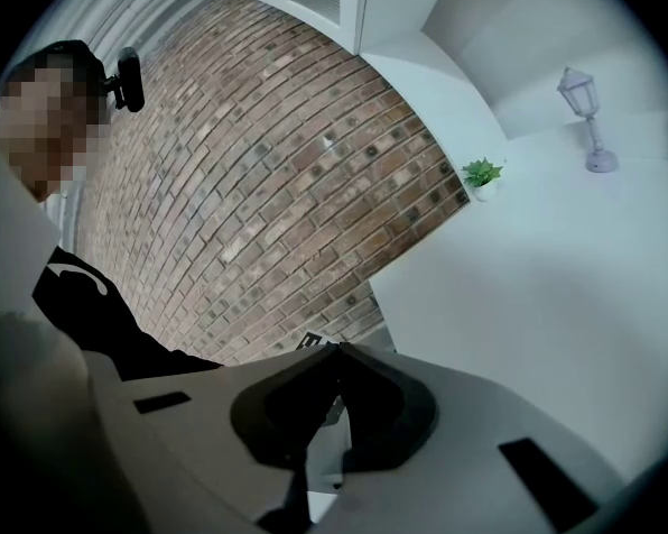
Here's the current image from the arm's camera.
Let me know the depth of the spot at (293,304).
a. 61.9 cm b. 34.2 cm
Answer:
a. 61.9 cm
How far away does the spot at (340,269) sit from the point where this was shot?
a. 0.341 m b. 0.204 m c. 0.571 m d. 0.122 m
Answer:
c. 0.571 m
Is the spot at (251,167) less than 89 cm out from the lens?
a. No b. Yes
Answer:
b. Yes
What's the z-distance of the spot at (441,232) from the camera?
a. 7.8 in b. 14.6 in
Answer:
b. 14.6 in
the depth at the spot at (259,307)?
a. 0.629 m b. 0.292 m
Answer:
a. 0.629 m
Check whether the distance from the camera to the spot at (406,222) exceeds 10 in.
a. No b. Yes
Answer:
b. Yes
